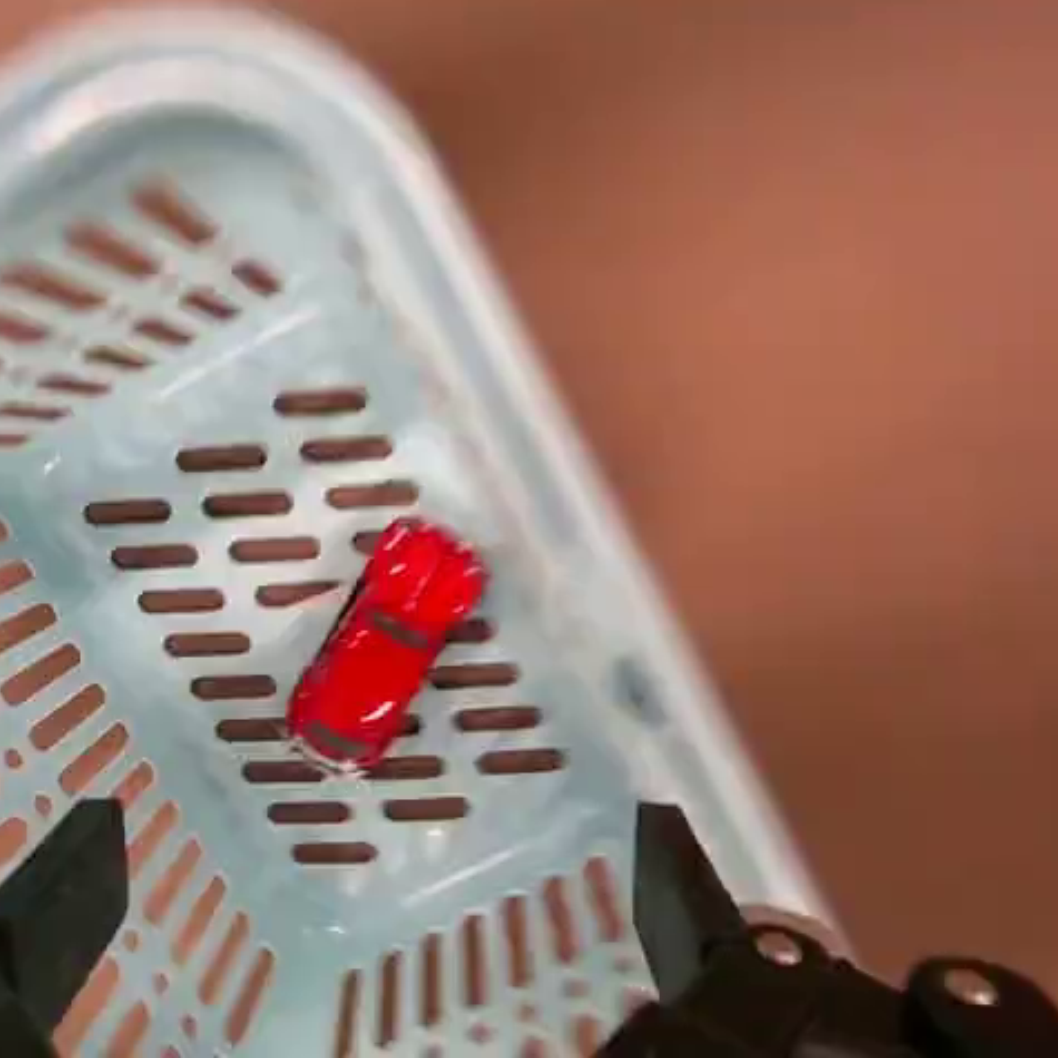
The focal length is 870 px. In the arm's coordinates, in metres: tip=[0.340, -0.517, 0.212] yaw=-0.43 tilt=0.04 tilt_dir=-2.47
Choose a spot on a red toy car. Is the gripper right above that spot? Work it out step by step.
Red toy car: at (424, 578)
Where the gripper would land: (425, 597)
Error right in the picture ≈ 0.000 m
Error up in the picture ≈ 0.007 m
Picture right, in the arm's axes = (cos(yaw), sin(yaw)) = (cos(-0.43), sin(-0.43)) = (0.909, -0.417)
Picture up, in the arm's axes = (-sin(yaw), cos(yaw)) = (0.417, 0.909)
Move = error right × picture right + error up × picture up = 0.000 × (0.909, -0.417) + 0.007 × (0.417, 0.909) = (0.003, 0.006) m
New position = tip + move = (0.340, -0.517) + (0.003, 0.006) = (0.343, -0.511) m
Distance to move = √(0.003² + 0.006²) = 0.007 m
Lined up (within 0.02 m)? 0.007 < 0.02, so yes
